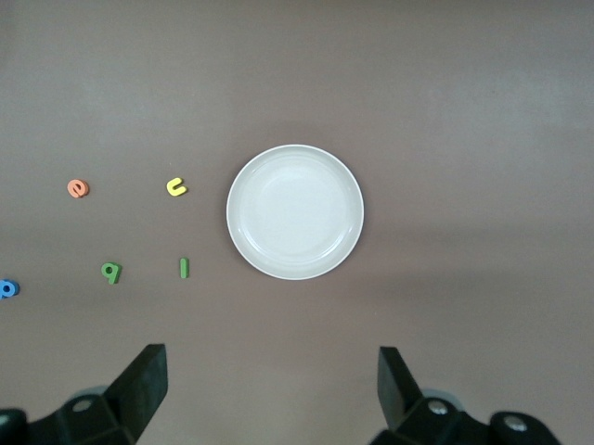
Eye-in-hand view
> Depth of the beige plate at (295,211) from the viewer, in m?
About 0.538 m.
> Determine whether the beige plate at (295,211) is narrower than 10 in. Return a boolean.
True
